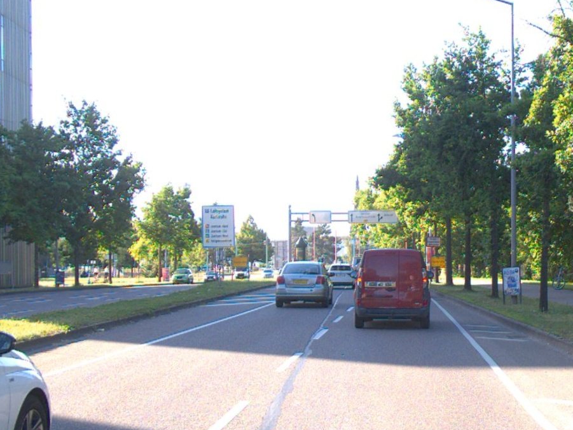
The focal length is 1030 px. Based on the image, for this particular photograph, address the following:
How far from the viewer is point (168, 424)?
32.1 ft

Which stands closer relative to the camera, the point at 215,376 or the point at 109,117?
the point at 215,376

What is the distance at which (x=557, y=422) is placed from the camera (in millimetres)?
9696

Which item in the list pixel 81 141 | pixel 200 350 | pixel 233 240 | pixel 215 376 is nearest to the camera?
pixel 215 376

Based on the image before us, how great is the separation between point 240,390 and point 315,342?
718 cm

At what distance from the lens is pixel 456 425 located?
9.55m

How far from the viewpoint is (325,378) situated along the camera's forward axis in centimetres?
1360

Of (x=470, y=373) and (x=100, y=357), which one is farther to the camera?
(x=100, y=357)

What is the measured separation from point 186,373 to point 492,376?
4.15 m

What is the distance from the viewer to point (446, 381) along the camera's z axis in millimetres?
13200

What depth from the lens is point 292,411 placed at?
418 inches

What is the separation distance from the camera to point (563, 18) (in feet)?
61.3

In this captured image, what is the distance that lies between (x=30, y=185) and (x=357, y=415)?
5987 centimetres

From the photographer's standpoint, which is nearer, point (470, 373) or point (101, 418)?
point (101, 418)

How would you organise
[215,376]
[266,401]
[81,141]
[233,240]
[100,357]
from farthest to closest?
[81,141]
[233,240]
[100,357]
[215,376]
[266,401]

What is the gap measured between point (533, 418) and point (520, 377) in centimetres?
356

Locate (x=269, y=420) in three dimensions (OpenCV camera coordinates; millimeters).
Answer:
(-165, 1899, 9990)

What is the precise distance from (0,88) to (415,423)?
7844cm

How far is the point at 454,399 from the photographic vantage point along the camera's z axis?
1143cm

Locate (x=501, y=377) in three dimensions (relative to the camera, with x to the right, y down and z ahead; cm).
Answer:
(288, 208, 1354)

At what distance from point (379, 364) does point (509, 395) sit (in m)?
3.87

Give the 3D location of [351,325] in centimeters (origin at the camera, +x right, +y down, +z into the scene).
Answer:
(156, 255, 2467)

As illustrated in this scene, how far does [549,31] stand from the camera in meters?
18.8
